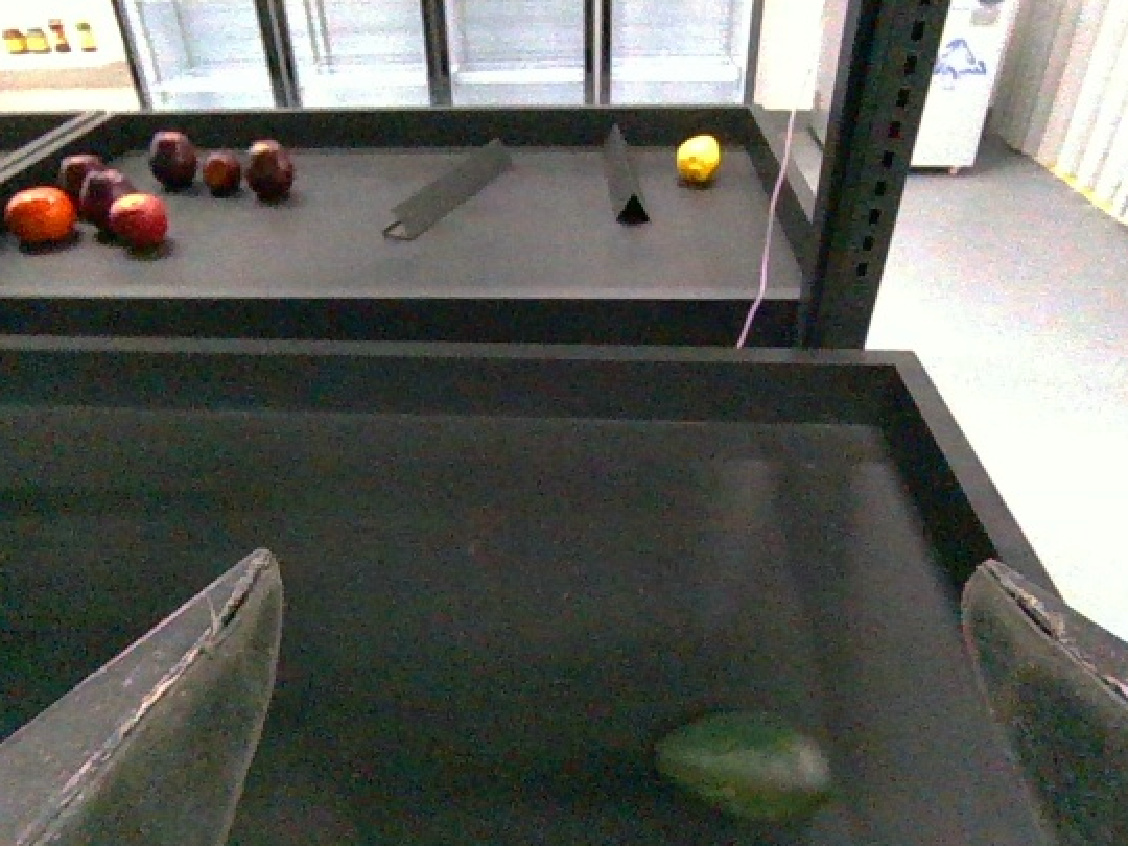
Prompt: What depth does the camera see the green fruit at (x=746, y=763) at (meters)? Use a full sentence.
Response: The distance between the lens and the green fruit at (x=746, y=763) is 0.458 meters.

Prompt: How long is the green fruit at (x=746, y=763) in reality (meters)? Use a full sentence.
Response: From one end to the other, the green fruit at (x=746, y=763) is roughly 0.085 meters.

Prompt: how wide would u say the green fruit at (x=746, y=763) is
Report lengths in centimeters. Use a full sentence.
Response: To fit around the green fruit at (x=746, y=763), the fingers should spread 5.8 centimeters.

